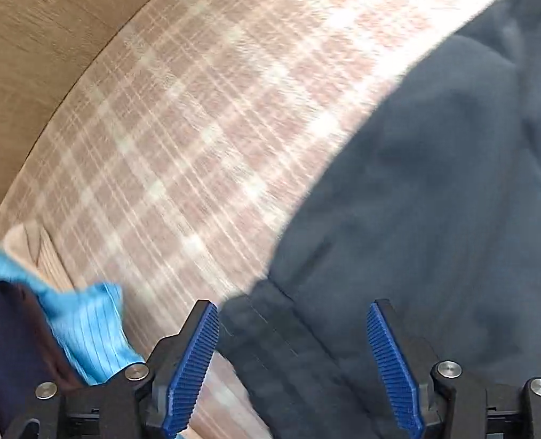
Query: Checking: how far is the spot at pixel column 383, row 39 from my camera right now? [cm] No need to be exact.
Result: 20
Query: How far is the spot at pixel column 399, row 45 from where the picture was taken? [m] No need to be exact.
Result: 0.20
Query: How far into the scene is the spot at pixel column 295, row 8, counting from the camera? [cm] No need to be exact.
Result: 22
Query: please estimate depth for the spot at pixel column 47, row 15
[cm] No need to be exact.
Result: 16
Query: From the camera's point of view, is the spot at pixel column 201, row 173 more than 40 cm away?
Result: no
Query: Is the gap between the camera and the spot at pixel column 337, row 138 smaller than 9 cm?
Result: no
